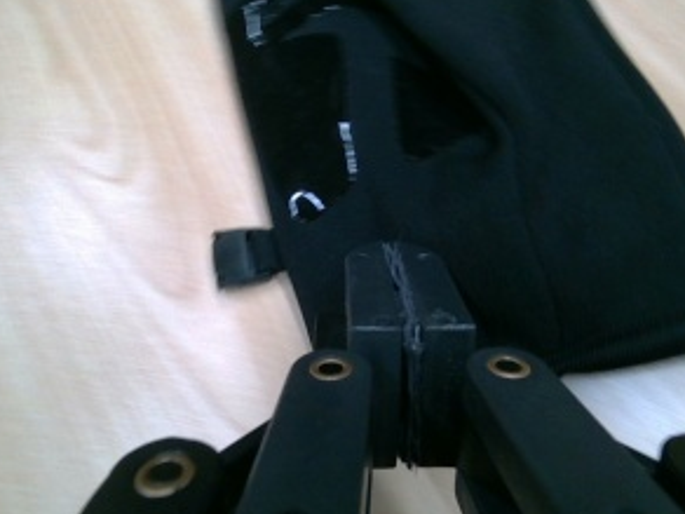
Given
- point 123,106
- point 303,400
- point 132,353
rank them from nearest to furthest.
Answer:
point 303,400 < point 132,353 < point 123,106

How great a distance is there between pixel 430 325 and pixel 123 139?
0.100 metres

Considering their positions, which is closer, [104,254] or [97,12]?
[104,254]

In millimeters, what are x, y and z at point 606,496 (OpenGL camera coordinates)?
(25, -23, -48)

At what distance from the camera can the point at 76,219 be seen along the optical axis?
126 mm

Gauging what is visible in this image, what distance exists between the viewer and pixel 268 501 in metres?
0.048

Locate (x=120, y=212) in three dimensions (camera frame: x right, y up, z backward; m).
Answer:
(-0.055, 0.011, -0.126)

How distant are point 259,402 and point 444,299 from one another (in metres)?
0.052

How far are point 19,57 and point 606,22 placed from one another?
164mm

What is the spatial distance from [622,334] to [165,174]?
0.109m

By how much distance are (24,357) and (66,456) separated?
0.025 m

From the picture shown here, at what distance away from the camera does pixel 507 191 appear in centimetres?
10.9

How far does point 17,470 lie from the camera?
0.108 meters

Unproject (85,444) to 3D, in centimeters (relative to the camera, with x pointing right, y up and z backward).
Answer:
(-5.5, -4.0, -11.0)

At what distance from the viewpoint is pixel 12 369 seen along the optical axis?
0.115 m

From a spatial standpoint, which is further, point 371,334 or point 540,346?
point 540,346

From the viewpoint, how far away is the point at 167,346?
11.6cm

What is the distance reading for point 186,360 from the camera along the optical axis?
11.4 cm

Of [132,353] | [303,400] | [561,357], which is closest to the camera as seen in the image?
[303,400]

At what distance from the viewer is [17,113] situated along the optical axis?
0.448 feet

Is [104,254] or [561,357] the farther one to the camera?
[104,254]

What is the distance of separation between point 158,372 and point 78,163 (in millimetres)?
59

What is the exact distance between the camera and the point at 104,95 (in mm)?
138
